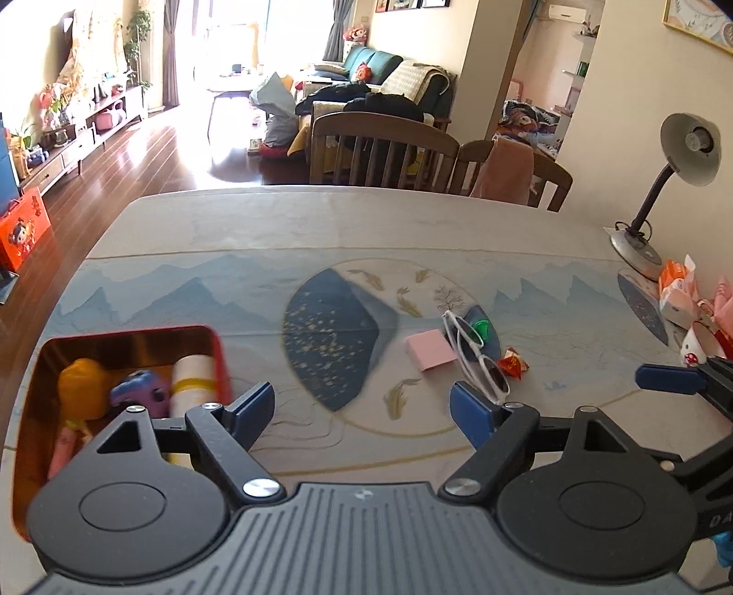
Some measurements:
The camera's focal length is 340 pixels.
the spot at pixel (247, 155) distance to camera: 250.9 cm
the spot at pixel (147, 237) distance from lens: 42.7 cm
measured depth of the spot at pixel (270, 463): 25.0 cm
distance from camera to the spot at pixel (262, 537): 4.3 cm
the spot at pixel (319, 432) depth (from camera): 27.7 cm
